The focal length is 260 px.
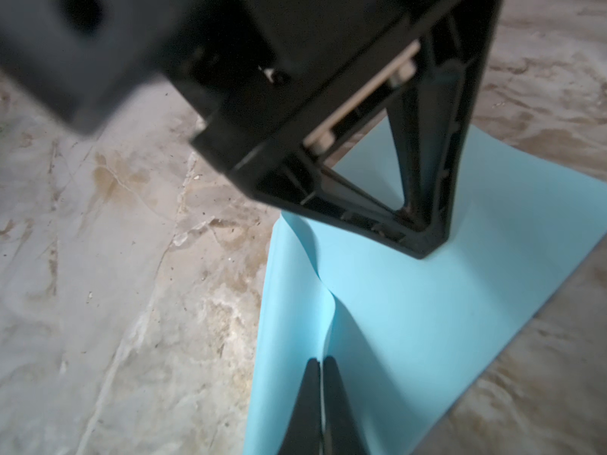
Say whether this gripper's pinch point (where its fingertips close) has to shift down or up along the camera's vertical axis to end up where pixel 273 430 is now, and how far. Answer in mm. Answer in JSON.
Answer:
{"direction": "down", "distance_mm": 21}

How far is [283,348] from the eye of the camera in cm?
10.5

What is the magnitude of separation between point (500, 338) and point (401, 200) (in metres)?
0.061

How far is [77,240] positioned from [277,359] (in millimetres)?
144

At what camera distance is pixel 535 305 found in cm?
8.5

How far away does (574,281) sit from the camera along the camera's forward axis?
3.34 inches

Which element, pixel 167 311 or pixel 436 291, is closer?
pixel 436 291

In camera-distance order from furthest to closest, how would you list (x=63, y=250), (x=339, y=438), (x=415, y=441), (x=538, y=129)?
(x=63, y=250), (x=538, y=129), (x=415, y=441), (x=339, y=438)

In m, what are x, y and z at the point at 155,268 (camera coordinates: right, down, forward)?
(-0.076, 0.020, 0.140)

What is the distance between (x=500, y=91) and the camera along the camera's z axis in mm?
119

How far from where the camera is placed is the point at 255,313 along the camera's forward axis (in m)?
0.115

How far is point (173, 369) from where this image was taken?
11.7cm

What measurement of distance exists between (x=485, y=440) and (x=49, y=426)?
0.179 m

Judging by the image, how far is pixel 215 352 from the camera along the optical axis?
114 millimetres

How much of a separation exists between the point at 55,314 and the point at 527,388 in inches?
8.51

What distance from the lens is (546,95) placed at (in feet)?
0.367

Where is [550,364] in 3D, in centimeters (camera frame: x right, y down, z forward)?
(8.3, 4.3, 7.9)

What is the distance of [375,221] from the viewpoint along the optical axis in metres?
0.081

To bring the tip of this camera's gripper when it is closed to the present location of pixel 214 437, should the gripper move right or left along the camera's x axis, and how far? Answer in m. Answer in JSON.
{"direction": "left", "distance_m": 0.040}

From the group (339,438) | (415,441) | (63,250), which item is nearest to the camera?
(339,438)

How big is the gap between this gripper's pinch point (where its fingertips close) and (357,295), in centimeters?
3.0

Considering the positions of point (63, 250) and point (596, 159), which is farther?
point (63, 250)

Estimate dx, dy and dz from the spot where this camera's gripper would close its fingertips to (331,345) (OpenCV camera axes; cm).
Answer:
(0.5, -0.6, 0.6)

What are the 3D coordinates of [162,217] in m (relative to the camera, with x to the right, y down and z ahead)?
(-0.079, -0.006, 0.151)

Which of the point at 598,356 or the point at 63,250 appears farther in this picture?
the point at 63,250

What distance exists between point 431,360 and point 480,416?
0.021 meters
